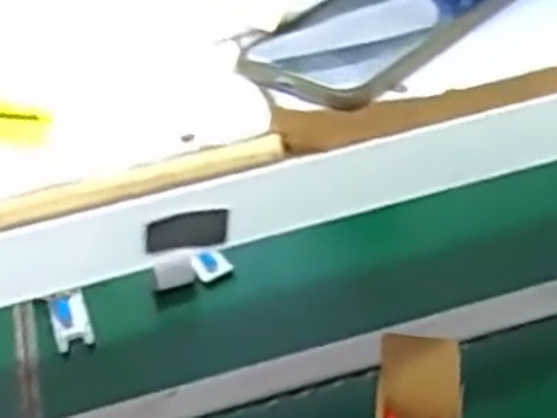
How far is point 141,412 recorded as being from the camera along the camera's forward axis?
100.4cm

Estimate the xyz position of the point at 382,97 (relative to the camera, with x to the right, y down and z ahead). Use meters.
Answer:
(0.047, -0.051, 0.431)

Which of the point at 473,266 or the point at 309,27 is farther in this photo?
the point at 473,266

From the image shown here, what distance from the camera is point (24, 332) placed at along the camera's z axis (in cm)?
110.7

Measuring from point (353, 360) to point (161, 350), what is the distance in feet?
0.859

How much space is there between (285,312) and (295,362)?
0.151 meters

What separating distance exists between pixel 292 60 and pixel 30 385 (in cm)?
70.8

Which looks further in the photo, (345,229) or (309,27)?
(345,229)

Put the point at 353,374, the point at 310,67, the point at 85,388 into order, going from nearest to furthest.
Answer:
1. the point at 310,67
2. the point at 353,374
3. the point at 85,388

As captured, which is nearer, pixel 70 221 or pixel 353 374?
pixel 70 221

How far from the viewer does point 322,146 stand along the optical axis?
0.427m

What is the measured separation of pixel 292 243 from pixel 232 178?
72.9cm

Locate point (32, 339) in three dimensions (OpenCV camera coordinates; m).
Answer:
(-0.280, 0.148, 1.096)

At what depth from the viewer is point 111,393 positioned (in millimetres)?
1113

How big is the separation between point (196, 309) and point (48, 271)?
28.29 inches

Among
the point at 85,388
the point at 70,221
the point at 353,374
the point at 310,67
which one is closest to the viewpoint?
the point at 70,221

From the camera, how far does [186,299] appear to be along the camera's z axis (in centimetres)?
114.6

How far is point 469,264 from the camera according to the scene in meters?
1.164

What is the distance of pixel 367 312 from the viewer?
1178 mm

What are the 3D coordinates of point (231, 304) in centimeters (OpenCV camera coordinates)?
(-5.7, 11.6, 115.6)

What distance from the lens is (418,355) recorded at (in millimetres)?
736

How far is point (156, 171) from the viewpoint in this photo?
42.4 centimetres

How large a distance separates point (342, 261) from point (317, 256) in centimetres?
3.1
